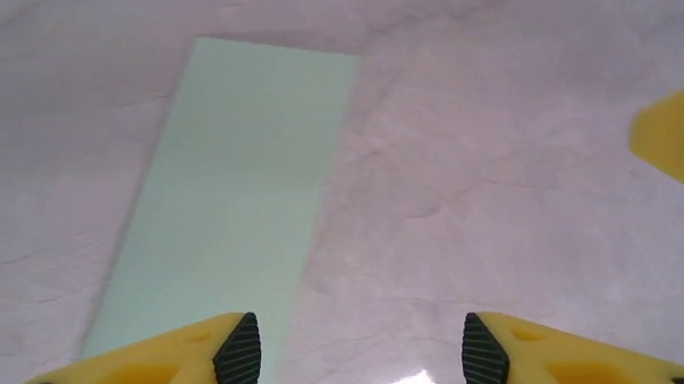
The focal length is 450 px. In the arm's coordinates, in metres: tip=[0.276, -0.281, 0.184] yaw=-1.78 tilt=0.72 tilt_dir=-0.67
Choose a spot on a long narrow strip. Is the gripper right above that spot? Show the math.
Long narrow strip: at (233, 201)
Spot straight below the gripper: (248, 282)
Offset right in the image ≈ -0.010 m
Offset up in the image ≈ 0.044 m
Image right, in the arm's axes = (cos(yaw), sin(yaw)) = (cos(-1.78), sin(-1.78)) = (-0.208, -0.978)
Image up, in the arm's axes = (-sin(yaw), cos(yaw)) = (0.978, -0.208)
Move = offset right × image right + offset up × image up = -0.010 × (-0.208, -0.978) + 0.044 × (0.978, -0.208) = (0.045, 0.001) m
Target = tip + move = (0.276, -0.281) + (0.045, 0.001) = (0.321, -0.280) m
Length of the move = √(0.045² + 0.001²) = 0.045 m
Lined up (within 0.02 m)? 0.045 ≥ 0.02, so no
